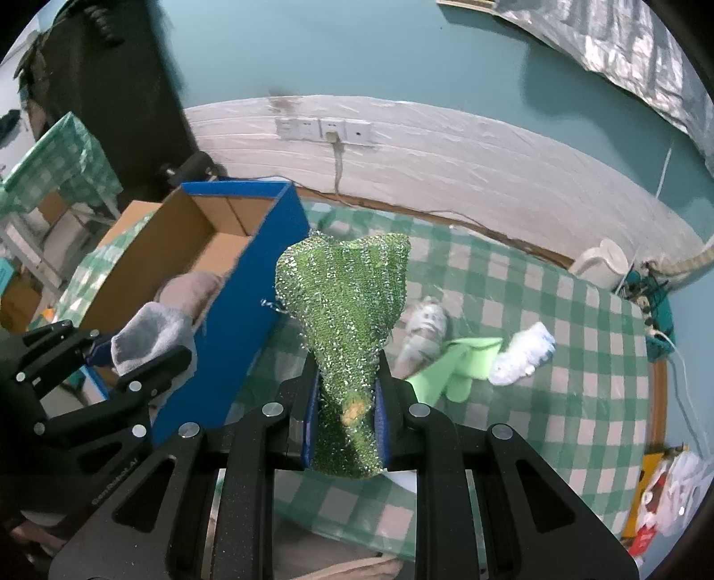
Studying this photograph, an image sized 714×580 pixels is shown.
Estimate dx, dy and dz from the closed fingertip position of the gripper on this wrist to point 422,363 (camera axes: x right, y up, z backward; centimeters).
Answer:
(7.5, -3.7, -12.8)

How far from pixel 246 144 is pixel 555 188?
3.498 ft

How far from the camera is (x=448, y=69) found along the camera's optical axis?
0.465 metres

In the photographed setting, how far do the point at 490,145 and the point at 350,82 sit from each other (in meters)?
0.412

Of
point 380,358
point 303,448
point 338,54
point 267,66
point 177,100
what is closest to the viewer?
point 303,448

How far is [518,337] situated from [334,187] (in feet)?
2.748

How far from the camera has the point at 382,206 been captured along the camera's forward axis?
3.053 feet

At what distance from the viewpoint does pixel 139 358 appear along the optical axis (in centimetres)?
12.3

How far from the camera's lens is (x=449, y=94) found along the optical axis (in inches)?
20.53

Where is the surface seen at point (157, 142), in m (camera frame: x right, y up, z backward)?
(-0.759, 0.594, -0.802)

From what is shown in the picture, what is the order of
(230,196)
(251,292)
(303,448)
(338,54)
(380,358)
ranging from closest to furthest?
1. (303,448)
2. (380,358)
3. (251,292)
4. (230,196)
5. (338,54)

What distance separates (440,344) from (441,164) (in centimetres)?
62.7

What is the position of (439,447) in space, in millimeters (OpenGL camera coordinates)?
(24, -40, -59)

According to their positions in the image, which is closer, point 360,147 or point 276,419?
point 276,419

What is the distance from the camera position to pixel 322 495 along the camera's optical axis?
21.8 cm

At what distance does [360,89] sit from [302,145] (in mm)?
306

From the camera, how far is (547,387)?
265mm

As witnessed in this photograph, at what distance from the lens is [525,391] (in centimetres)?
27.0

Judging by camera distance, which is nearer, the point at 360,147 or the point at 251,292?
the point at 251,292

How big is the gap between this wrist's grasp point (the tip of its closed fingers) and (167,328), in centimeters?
11.0

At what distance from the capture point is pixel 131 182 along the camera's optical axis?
2.537 feet

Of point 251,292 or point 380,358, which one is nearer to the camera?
point 380,358

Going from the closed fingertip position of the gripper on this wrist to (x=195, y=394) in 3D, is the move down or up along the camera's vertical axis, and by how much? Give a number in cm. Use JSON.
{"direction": "down", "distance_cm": 5.6}

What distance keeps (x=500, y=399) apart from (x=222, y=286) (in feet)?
1.057

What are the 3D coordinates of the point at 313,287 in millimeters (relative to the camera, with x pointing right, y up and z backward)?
(-13, 1, -111)

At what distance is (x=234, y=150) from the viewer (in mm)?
963

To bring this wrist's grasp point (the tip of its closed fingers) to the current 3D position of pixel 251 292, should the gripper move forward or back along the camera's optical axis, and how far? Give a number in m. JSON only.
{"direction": "forward", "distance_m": 0.130}
